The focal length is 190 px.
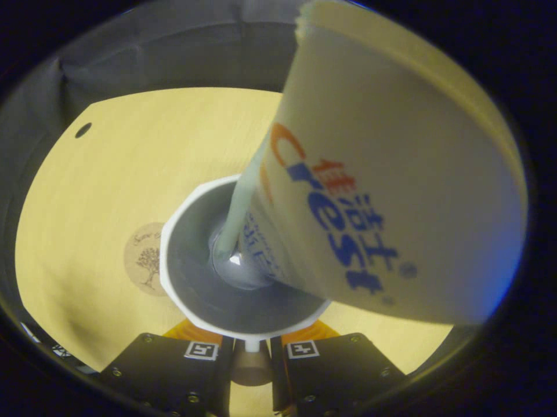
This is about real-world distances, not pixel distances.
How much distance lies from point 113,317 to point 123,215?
16.0 cm

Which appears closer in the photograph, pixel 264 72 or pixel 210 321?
pixel 210 321

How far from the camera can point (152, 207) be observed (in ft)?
0.608

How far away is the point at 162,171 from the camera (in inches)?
8.01

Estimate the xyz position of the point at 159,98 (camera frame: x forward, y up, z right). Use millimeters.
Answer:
(260, 262, -229)

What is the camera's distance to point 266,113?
0.268 m

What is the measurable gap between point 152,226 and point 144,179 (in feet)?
0.252

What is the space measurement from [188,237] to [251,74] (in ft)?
1.385

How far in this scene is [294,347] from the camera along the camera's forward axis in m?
0.061

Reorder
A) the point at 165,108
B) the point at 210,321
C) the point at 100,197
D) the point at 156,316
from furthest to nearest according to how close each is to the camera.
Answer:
the point at 165,108 → the point at 100,197 → the point at 156,316 → the point at 210,321

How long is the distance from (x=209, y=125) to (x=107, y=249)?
0.248m

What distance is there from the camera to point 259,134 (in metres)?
0.247

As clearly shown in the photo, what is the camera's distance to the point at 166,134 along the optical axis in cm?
22.7

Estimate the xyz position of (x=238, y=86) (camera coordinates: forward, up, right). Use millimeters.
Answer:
(341, 326, -80)

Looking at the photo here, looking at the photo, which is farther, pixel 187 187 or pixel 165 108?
pixel 165 108

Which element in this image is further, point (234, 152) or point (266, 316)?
point (234, 152)

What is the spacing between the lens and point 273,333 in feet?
0.207

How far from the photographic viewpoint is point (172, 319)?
0.480ft

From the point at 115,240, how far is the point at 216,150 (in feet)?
0.614

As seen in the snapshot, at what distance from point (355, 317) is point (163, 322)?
8.85 inches

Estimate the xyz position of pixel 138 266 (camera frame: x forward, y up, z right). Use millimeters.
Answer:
(156, -74, -152)

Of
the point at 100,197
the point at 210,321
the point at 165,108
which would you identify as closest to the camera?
the point at 210,321

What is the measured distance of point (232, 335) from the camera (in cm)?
5.9
